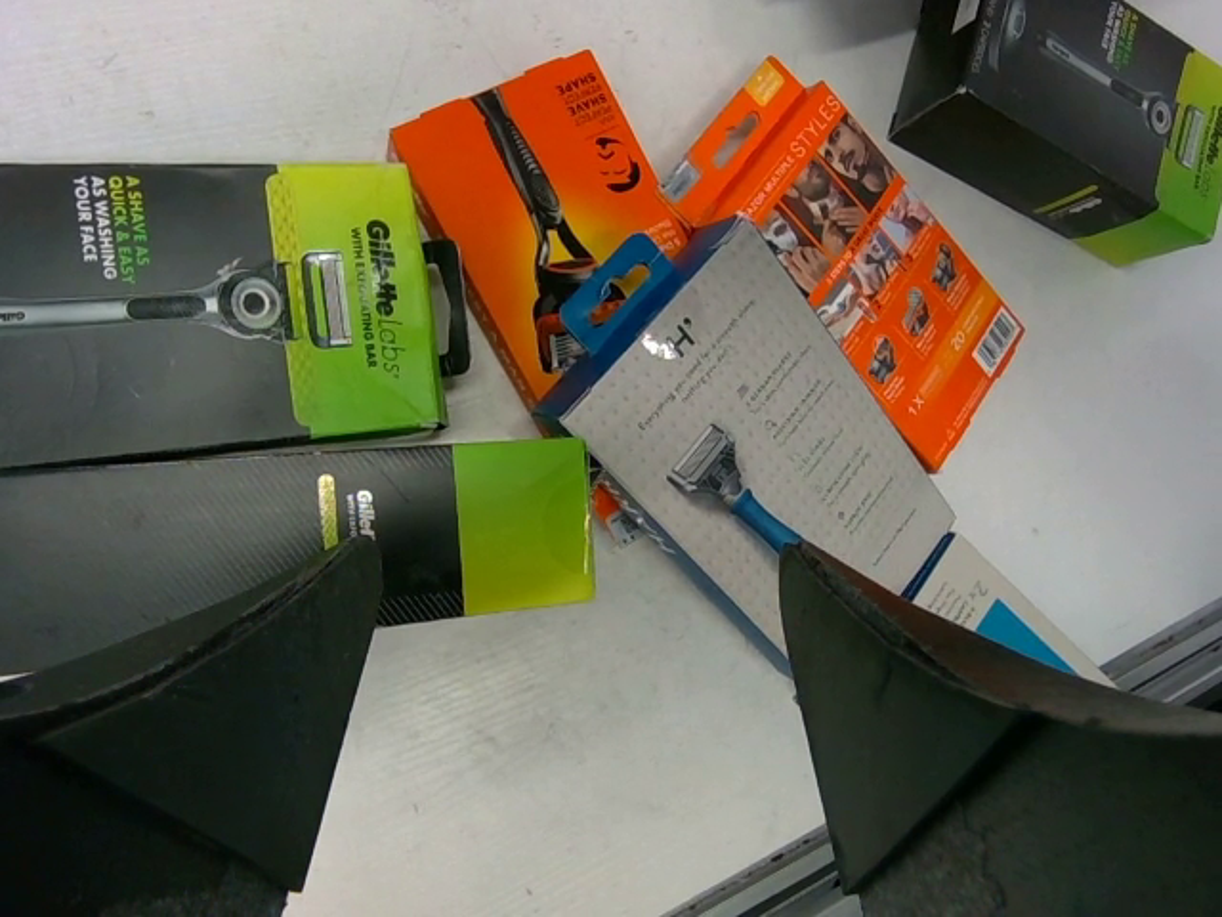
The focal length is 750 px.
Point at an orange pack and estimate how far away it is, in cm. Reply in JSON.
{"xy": [787, 161], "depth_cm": 34.2}
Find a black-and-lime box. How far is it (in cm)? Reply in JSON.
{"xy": [193, 306], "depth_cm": 25.0}
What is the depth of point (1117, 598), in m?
0.45
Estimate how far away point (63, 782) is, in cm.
6.2
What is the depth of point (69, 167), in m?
0.24
